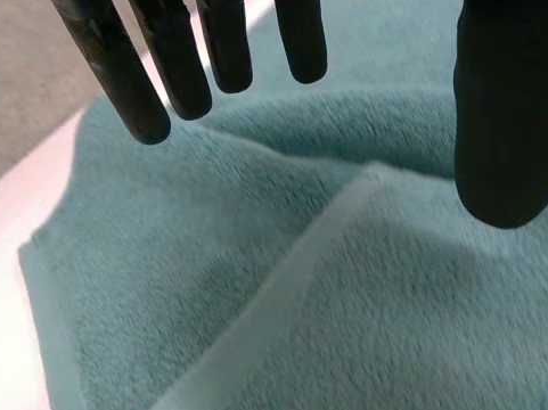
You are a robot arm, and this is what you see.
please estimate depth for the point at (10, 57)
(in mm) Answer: Roughly 523 mm
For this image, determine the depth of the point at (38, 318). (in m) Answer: Roughly 0.295 m
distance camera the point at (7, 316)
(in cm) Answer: Roughly 32.0 cm
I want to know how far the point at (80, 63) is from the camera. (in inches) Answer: Roughly 22.4 in
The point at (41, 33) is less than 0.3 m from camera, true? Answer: No
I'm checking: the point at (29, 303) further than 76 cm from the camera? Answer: No
